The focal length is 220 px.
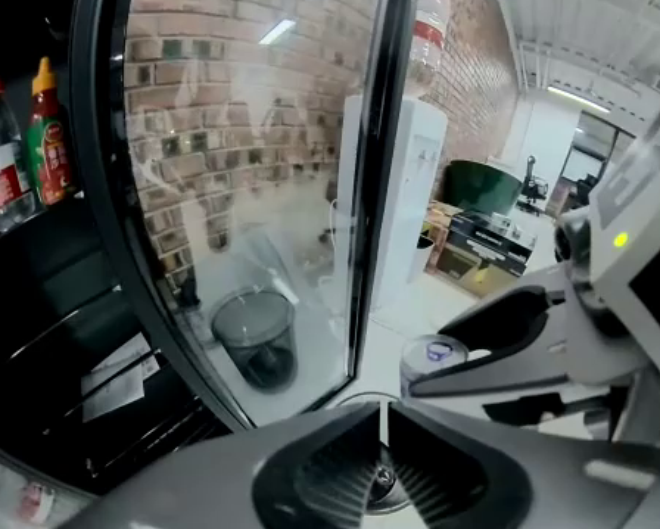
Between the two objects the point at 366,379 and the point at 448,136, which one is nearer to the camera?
the point at 366,379

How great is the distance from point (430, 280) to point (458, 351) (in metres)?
1.159

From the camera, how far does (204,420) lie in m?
0.468

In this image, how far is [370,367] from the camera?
0.712m

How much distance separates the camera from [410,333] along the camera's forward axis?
2.759 ft

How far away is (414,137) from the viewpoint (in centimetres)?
62.5

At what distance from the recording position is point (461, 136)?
5.556 ft

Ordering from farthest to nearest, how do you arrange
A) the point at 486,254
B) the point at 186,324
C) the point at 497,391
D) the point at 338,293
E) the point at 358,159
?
the point at 486,254 > the point at 338,293 > the point at 358,159 > the point at 186,324 > the point at 497,391

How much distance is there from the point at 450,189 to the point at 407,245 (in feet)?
4.078

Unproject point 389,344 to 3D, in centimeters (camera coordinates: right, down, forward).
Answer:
(22.5, 30.8, 79.9)

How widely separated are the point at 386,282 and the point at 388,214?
311mm

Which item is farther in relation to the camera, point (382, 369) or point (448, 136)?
point (448, 136)

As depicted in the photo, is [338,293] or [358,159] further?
[338,293]

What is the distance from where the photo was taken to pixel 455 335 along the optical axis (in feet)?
0.464

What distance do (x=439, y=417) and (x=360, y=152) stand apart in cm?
35.2

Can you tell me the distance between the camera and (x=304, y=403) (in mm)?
553

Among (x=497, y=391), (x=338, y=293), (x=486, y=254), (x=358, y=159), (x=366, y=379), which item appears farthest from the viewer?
(x=486, y=254)

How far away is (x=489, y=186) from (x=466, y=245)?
82.7cm

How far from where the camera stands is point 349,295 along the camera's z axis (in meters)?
0.471

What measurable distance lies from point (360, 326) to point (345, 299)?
9.3cm

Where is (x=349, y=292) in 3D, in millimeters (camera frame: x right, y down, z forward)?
(41, 59, 467)

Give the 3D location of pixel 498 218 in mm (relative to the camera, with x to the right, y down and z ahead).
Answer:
(931, -292, 1030)

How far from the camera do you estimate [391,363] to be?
2.379 feet
